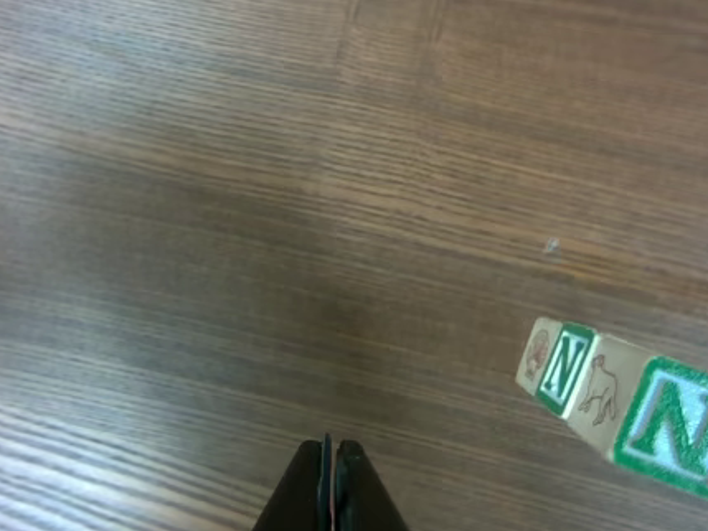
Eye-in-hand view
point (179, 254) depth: 23.4 cm
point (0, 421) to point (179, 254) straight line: 11.5 cm
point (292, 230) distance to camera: 23.2 cm
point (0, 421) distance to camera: 23.8 cm
